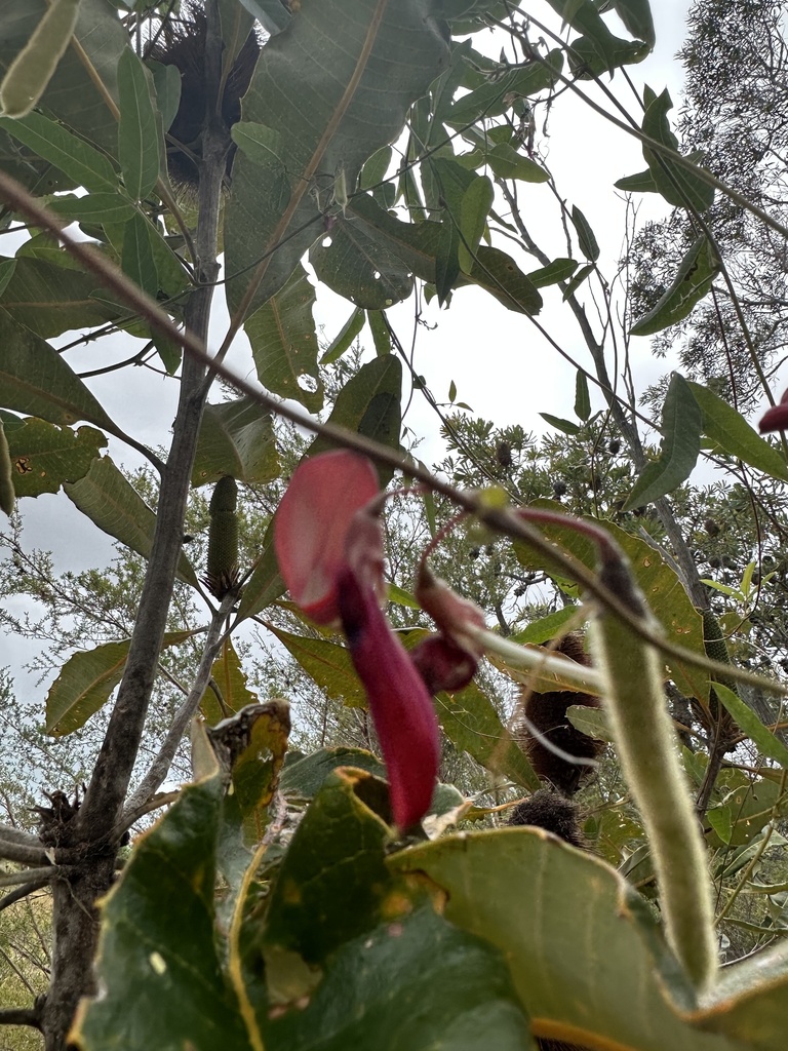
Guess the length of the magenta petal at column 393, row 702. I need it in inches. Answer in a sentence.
My estimate is 1.3 inches.
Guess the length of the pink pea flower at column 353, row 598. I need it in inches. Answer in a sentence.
My estimate is 2.0 inches.
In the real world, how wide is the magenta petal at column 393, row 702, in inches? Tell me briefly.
The magenta petal at column 393, row 702: about 0.3 inches.
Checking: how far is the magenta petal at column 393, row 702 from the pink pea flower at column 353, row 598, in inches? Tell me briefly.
Roughly 0.6 inches in a straight line.
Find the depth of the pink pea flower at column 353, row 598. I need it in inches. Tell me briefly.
Depth: 5.6 inches.
